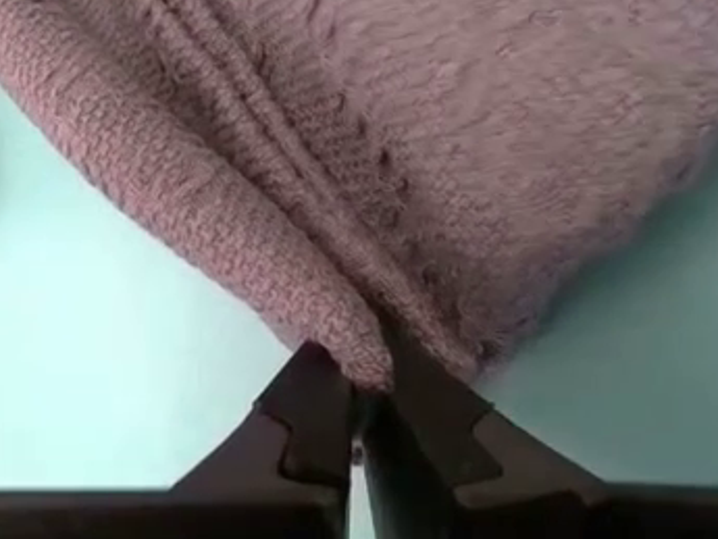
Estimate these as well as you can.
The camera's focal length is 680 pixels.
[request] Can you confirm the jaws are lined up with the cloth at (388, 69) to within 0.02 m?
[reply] No.
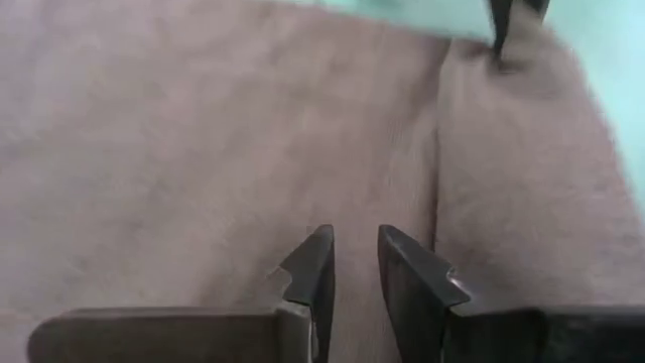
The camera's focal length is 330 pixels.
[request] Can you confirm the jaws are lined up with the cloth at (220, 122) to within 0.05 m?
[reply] No.
